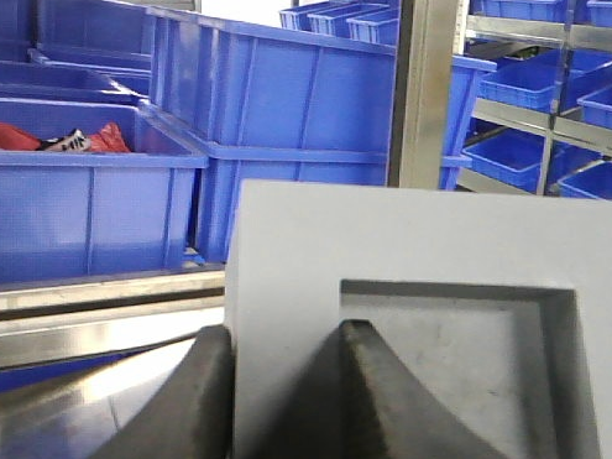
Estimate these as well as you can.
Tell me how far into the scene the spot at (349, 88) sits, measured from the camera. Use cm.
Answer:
86.9 cm
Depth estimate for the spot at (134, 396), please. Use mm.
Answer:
651 mm
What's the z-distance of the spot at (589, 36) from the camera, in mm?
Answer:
2653 mm
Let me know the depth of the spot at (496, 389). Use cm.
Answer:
14.1 cm
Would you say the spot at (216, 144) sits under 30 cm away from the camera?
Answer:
No
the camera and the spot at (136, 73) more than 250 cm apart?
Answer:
No
